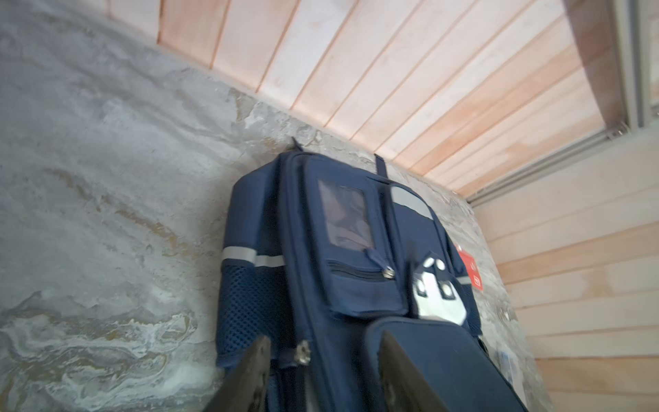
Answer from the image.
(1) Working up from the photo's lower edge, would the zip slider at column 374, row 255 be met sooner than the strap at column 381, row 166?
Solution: Yes
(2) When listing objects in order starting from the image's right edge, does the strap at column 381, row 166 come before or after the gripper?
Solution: Before
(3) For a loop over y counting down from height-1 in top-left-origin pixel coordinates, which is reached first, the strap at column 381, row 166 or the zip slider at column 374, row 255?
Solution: The zip slider
